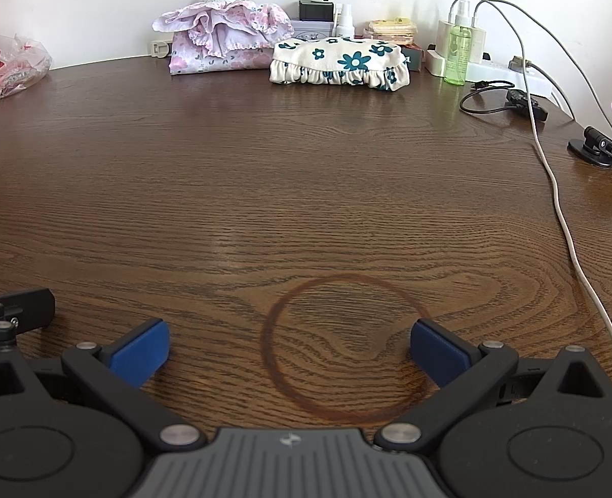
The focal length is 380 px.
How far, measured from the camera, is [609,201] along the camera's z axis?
26.4 centimetres

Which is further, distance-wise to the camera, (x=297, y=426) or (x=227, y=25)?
(x=227, y=25)

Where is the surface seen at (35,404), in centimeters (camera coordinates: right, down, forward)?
(-5.1, 3.0, 5.4)

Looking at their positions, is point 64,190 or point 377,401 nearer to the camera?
point 377,401

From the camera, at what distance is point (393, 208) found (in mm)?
237

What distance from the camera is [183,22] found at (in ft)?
1.445

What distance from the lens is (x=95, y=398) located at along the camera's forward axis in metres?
0.065

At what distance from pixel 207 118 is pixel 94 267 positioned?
0.213 m

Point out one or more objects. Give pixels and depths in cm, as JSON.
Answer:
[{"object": "table", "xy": [292, 194], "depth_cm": 24.7}, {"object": "pink garment", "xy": [221, 37], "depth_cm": 46.1}]

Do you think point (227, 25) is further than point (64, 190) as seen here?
Yes

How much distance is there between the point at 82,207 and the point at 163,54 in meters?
0.504

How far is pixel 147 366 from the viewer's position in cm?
11.1

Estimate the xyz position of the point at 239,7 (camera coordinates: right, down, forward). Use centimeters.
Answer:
(-8.9, -33.1, 44.1)

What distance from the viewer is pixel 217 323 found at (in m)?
0.165

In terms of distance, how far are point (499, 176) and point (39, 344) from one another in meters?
0.333

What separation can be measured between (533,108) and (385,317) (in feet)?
1.292

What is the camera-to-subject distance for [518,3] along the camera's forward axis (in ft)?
1.626

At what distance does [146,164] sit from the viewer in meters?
0.277
